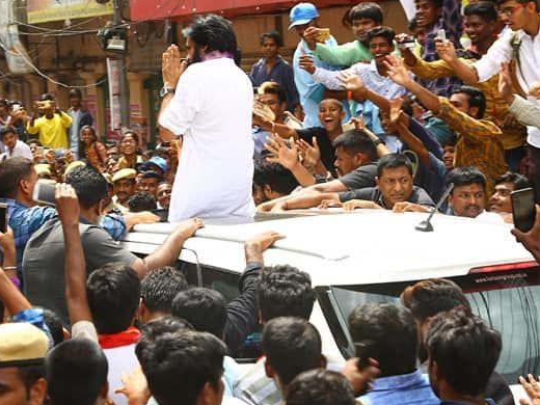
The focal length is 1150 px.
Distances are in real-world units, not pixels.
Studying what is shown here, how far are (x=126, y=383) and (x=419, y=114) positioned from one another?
598 centimetres

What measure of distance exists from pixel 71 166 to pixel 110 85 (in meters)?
12.6

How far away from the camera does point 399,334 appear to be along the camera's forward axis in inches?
152

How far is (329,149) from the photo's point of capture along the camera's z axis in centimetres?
865

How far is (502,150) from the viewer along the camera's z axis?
27.8 feet

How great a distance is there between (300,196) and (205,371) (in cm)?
347

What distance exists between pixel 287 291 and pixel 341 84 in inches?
204

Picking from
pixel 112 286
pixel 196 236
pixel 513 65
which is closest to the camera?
pixel 112 286

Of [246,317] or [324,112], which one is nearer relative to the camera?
[246,317]

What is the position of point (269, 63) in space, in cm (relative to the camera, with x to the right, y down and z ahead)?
(-1, -135, 1119)

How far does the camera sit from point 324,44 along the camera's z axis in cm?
1000

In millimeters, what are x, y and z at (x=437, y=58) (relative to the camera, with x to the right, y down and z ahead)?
(1315, -1130, 9120)

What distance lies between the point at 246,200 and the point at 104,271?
5.64ft

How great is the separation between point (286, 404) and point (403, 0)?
24.3 ft

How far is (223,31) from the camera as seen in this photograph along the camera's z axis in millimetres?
6103

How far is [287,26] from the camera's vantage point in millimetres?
17230

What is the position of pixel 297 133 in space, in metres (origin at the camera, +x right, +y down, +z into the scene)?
(0.20, -0.51, 8.55)

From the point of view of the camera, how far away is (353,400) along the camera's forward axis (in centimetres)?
323

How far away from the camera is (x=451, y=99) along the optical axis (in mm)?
8627

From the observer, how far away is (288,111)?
34.6ft

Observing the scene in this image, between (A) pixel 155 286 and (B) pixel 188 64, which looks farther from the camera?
(B) pixel 188 64

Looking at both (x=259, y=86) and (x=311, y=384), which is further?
(x=259, y=86)

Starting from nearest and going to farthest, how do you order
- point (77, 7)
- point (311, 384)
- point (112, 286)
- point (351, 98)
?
point (311, 384)
point (112, 286)
point (351, 98)
point (77, 7)
